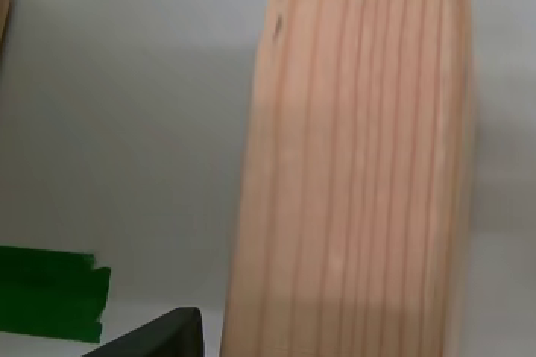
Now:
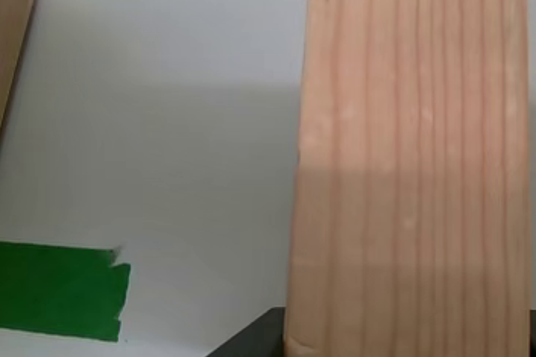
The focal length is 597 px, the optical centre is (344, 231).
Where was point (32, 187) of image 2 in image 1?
[13, 192]
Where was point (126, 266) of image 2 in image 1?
[107, 270]
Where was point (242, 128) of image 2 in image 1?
[216, 135]
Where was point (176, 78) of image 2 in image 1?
[151, 84]
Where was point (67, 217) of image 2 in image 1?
[47, 222]
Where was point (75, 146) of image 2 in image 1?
[53, 151]
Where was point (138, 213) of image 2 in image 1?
[116, 219]
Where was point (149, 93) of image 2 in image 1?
[125, 99]
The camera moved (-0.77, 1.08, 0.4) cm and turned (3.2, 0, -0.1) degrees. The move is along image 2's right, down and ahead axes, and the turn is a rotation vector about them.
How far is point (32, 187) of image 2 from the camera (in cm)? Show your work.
Match in image 1: (13, 192)
Lens distortion: small
With the camera's turn undone = (13, 192) rotated by (-3.2, 0, 0.1) degrees = (14, 225)
Parallax in y = 225 - 187 = 38 px
Pixels from centre = 225 - 231 = -6 px
Depth = (focal length * move down - pixels from centre * move ahead) / parallax = (597 * 1.08 - (-6) * 0.4) / 38 = (644.76 - (-2.4)) / 38 = 647.16 / 38 = 17.0 cm
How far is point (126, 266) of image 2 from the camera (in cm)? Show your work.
Match in image 1: (107, 270)
Lens distortion: small
With the camera's turn undone = (107, 270) rotated by (-3.2, 0, 0.1) degrees = (106, 303)
Parallax in y = 303 - 266 = 37 px
Pixels from centre = 303 - 231 = 72 px
Depth = (focal length * move down - pixels from centre * move ahead) / parallax = (597 * 1.08 - 72 * 0.4) / 37 = (644.76 - 28.8) / 37 = 615.96 / 37 = 16.6 cm
